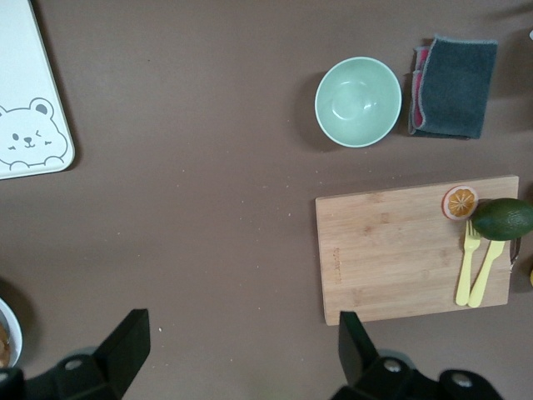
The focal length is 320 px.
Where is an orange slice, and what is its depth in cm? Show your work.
Pixel: (460, 202)
Endpoints: (451, 219), (467, 186)
Size in pixels = sqrt((467 - 451)^2 + (219 - 186)^2) = 37 px
Physical size ≈ 5.8 cm
Depth = focal length * physical size / size in pixels = 320 * 5.8 / 37 = 50.2 cm
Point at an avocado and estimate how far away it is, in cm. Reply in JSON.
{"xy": [503, 218], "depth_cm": 46.7}
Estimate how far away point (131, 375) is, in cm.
13.0
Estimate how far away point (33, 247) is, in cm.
54.7
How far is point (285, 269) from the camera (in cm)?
56.1
